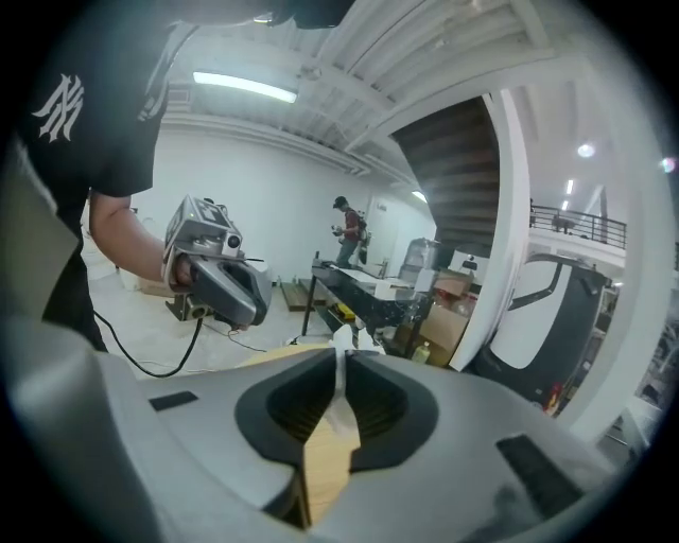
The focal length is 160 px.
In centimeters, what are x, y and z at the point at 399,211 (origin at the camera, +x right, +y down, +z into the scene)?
(156.9, -153.8, 385.0)

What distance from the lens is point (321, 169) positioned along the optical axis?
2798 millimetres

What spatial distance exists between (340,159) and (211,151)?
2.21 metres

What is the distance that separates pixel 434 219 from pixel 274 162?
2.99 metres

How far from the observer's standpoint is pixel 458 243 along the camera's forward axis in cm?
257.9

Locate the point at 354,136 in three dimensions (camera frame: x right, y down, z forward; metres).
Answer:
(0.276, -2.166, 2.145)

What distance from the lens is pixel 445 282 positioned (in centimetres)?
146.4

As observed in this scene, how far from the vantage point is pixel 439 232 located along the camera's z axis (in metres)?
2.75

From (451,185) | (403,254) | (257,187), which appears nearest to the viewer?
(451,185)

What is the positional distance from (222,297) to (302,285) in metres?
2.83

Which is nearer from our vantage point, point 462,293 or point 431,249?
point 462,293

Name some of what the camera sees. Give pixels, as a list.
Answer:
- distant person (348, 229)

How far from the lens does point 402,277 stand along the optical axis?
227.6 cm

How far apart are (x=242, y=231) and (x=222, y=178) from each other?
3.164 ft

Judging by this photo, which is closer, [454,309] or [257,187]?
[454,309]

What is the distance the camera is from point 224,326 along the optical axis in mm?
1482

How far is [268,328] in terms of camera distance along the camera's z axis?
1700 millimetres

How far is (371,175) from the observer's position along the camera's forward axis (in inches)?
128.91
